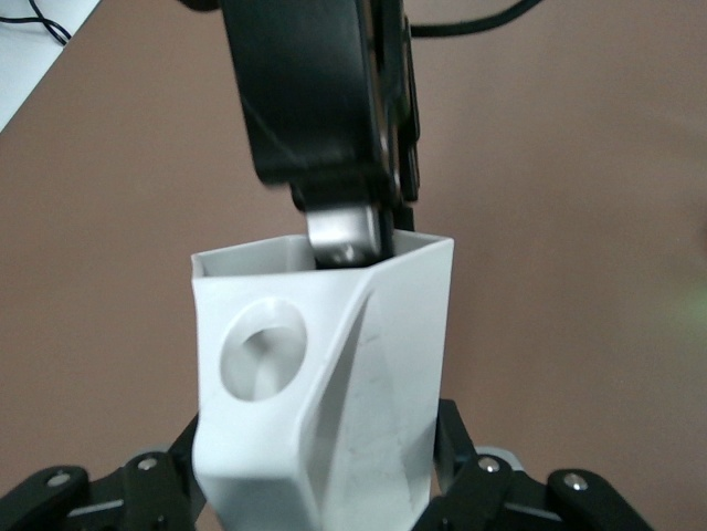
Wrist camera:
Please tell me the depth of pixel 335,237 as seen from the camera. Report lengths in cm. 12.7 centimeters
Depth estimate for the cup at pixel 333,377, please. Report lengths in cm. 11.1 centimeters
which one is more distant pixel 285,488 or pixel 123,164 pixel 123,164
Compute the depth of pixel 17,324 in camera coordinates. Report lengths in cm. 48.4 centimeters
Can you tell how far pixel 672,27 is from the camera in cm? 62.9 centimeters
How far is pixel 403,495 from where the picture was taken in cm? 14.4 centimeters
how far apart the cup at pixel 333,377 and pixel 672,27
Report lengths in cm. 80.0 centimeters
